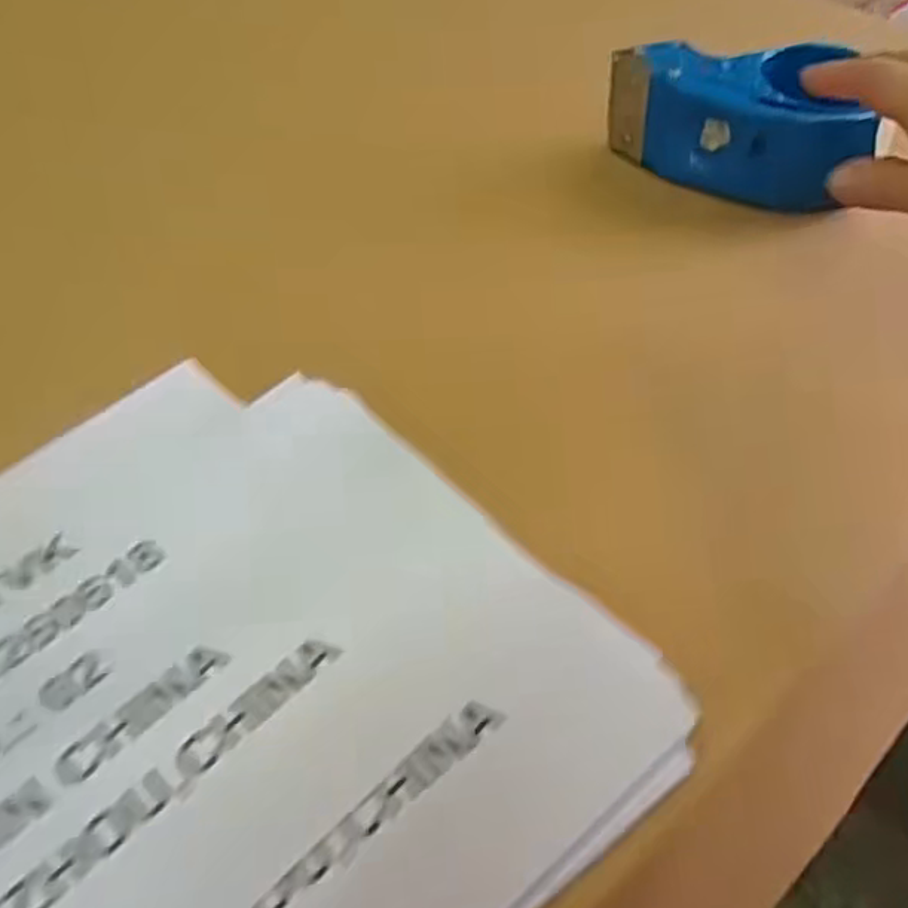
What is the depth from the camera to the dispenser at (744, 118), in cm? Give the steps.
Edges: (607, 128), (880, 129)
Real span across the view ≈ 15.7 cm
Span in the image = √((880 - 607)² + (129 - 128)²) = 273 px
Focal length ≈ 850 px
Distance from the camera = focal length · real span / span in the image = 850 · 15.7 / 273 = 48.9 cm
